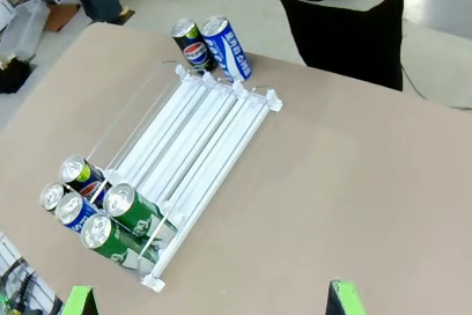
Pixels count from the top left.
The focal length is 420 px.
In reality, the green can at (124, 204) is 5.0 centimeters wide.
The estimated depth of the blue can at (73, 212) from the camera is 59.1 centimeters.
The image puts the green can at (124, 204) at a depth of 56.1 centimeters.
